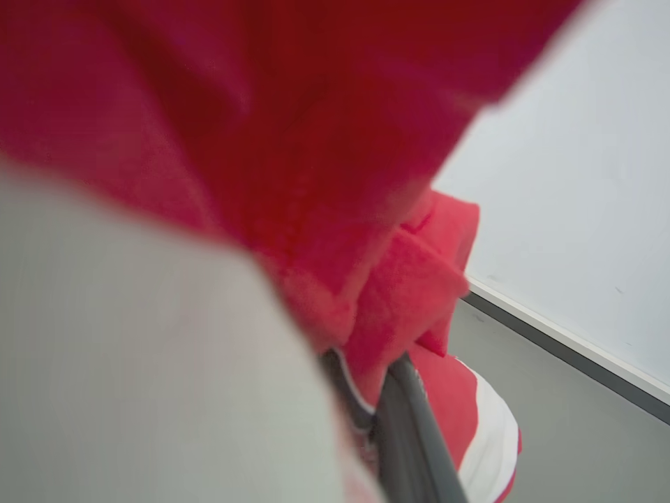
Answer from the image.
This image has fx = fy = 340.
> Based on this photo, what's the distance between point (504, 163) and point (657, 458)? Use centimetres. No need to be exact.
The distance is about 53 centimetres.
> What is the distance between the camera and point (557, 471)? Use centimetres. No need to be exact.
Estimated at 44 centimetres.
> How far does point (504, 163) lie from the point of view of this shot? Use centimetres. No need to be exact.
Point (504, 163) sits about 60 centimetres away.
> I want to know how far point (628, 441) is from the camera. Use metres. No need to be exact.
It's 0.45 metres away.
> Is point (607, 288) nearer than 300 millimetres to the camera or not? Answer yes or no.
No.
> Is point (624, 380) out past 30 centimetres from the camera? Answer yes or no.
Yes.
